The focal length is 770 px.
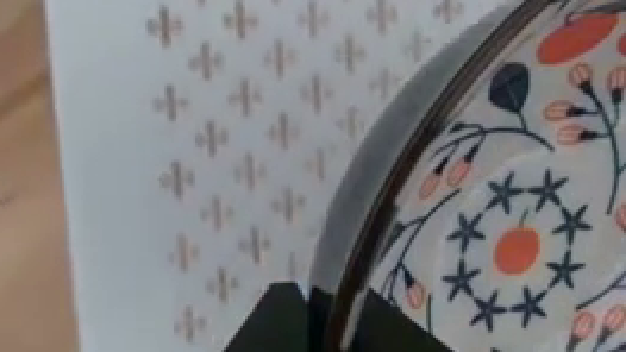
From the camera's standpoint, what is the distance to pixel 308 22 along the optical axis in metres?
0.165

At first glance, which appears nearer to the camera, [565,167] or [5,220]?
[565,167]

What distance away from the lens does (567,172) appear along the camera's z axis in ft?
0.478

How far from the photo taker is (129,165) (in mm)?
156

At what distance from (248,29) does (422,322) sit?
0.227 feet

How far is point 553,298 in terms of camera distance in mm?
152

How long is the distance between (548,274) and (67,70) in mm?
102

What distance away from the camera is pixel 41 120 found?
27.7cm

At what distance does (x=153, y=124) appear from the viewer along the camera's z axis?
15.7 cm

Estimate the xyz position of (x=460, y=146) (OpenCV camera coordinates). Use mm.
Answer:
(25, -5, 132)

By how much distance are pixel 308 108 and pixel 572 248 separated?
0.060 m

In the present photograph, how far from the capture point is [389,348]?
0.084m

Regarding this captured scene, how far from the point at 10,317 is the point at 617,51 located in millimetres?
232

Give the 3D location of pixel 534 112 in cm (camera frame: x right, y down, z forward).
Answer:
(3.8, -1.1, 13.7)

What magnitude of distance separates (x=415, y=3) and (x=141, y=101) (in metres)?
0.064

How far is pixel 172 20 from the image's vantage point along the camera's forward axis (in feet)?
0.511

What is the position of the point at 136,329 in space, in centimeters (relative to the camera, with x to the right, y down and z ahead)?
(-3.8, 3.3, 16.1)

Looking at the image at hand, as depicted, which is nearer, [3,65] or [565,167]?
[565,167]

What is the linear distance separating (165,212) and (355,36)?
56mm

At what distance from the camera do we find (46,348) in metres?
0.287

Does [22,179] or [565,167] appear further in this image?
[22,179]
